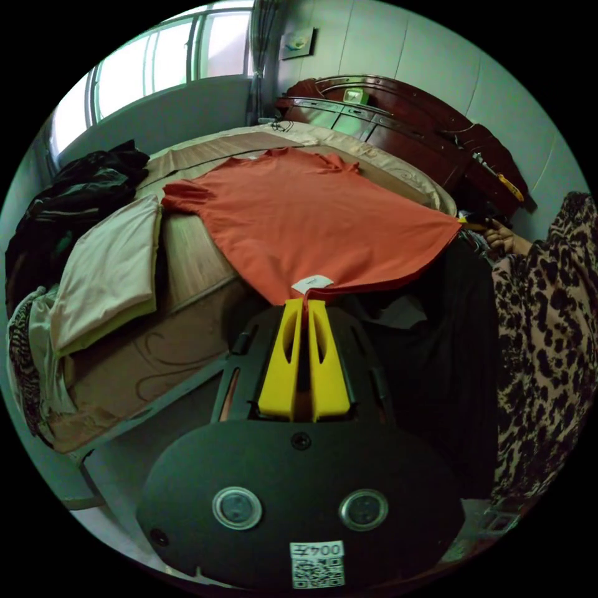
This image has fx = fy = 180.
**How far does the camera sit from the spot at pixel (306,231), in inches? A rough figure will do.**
approximately 19 in

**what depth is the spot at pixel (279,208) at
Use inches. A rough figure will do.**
approximately 21 in

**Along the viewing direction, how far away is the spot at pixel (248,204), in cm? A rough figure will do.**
approximately 52 cm

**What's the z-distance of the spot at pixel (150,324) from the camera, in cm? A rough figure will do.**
approximately 31 cm

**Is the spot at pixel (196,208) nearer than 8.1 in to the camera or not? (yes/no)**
no

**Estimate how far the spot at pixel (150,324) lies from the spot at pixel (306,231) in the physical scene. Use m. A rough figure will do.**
approximately 0.47 m

